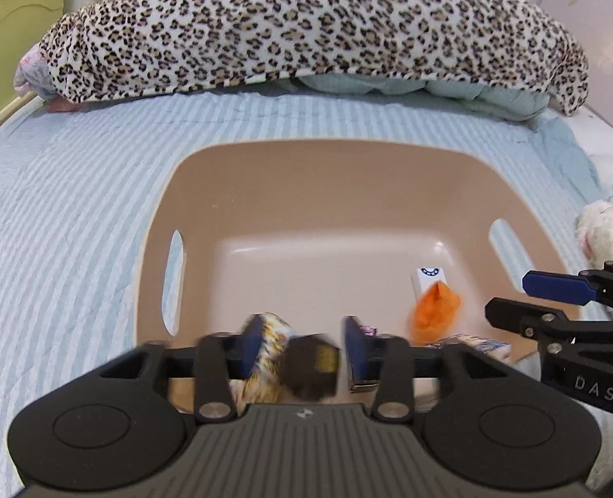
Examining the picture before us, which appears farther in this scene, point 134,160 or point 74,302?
point 134,160

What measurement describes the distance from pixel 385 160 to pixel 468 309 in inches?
6.81

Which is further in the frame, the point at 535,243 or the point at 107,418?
the point at 535,243

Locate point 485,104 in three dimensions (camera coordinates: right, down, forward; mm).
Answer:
(463, -372, 618)

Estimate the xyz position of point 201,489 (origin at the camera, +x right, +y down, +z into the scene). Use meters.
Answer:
(-0.018, 0.041, 0.037)

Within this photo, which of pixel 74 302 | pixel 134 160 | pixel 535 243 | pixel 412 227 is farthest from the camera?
pixel 134 160

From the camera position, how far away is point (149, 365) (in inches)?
2.90

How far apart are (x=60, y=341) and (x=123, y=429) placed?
0.869 feet

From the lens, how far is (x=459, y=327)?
26.6cm

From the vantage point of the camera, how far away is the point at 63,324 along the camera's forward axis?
22.4 centimetres

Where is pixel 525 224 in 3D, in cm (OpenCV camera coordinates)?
(19.7, -2.2, 22.1)

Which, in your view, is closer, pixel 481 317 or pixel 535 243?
pixel 535 243

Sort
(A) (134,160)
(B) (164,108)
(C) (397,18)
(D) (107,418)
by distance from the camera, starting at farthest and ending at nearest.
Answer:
(B) (164,108) > (C) (397,18) > (A) (134,160) > (D) (107,418)

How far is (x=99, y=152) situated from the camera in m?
0.409

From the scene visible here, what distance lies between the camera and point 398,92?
613 millimetres

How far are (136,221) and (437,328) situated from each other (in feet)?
1.102

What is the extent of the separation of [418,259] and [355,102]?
1.315ft

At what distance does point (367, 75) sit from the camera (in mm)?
534

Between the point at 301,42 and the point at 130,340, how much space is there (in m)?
0.555

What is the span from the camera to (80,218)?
31.2 centimetres

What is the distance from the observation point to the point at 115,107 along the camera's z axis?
528 millimetres

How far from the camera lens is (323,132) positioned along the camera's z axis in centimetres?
47.6

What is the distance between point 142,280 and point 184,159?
0.345 feet
